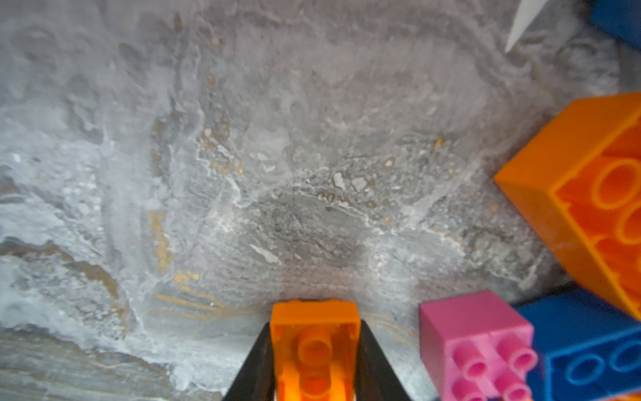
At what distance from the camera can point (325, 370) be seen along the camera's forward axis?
8.5cm

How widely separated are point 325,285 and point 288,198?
3.8 cm

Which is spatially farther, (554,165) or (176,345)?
(176,345)

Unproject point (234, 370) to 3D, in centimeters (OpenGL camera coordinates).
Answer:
(-3.6, -7.0, -10.3)

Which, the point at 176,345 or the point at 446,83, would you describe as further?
the point at 176,345

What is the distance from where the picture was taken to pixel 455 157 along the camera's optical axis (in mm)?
79

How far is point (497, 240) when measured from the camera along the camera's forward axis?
89mm

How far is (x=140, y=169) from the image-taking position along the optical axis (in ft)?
0.248

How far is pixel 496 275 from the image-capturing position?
0.308ft

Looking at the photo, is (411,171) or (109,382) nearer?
(411,171)

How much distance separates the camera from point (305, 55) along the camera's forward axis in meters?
0.068

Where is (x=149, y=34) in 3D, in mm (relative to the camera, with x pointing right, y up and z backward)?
(-47, 47, -65)

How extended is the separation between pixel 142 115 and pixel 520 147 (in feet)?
0.417

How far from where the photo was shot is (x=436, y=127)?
0.076 meters

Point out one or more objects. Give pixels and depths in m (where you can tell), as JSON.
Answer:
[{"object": "blue brick", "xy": [589, 351]}, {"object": "pink brick", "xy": [475, 344], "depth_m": 0.079}]

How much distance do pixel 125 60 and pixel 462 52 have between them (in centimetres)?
10.2

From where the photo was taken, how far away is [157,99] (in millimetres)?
70
